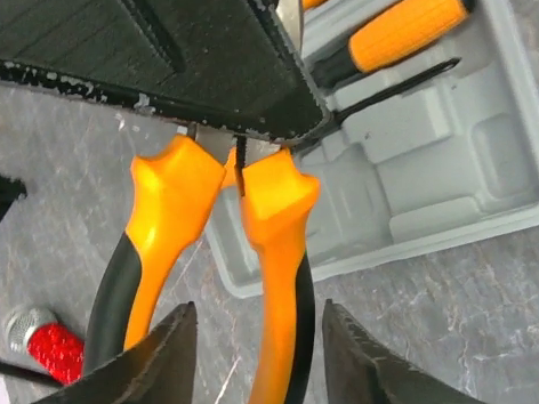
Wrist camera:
How far does the hand need to go straight ahead to be even with the screwdriver at (428,13)? (Unit: m)
Answer:
0.136
How far does the TCP still need to travel forward to reach the level of the grey case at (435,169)? (Unit: m)
Answer:
0.103
Side of the pliers with respect to the end effector: left or right?
Answer:
left
hmm, the grey case... left of my hand or right?
Answer:
right
Would the tool's pointing direction hit within 0.04 m of the screwdriver at (428,13)?
Answer:
no
